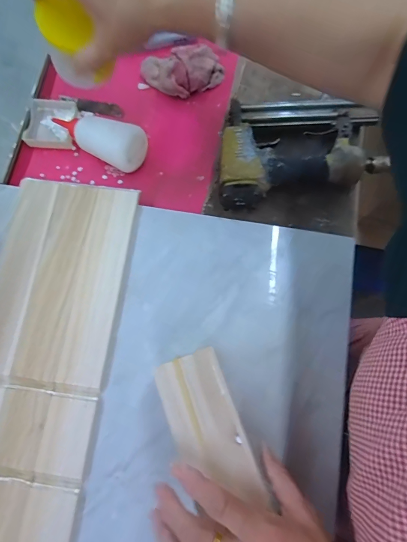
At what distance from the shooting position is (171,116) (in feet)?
1.673

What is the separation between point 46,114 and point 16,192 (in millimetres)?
155

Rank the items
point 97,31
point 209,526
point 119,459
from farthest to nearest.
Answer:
point 119,459 > point 97,31 > point 209,526

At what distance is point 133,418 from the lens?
0.388 metres

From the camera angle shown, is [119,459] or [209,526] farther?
[119,459]

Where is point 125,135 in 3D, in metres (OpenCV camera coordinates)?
(-0.111, -0.194, 0.456)

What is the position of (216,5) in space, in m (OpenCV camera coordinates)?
(0.012, -0.240, 0.290)

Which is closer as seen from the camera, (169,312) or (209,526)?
(209,526)

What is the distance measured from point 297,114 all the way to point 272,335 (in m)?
0.317

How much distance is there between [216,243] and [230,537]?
1.008 ft

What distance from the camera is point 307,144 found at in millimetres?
469

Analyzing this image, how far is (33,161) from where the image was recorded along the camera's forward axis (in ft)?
1.648

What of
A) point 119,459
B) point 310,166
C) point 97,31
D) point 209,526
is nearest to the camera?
point 209,526

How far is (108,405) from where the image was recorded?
0.391 meters

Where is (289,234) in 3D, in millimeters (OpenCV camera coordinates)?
(117, -49, 435)

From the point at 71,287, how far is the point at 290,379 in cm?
30.1

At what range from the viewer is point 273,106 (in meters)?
0.469

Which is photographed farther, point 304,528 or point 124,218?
point 124,218

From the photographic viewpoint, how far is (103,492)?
36.7 centimetres

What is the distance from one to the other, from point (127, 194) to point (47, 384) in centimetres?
27.0

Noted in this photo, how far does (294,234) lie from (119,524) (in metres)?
0.406

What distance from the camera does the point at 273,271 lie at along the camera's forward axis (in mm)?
425

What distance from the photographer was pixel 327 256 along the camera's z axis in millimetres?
428
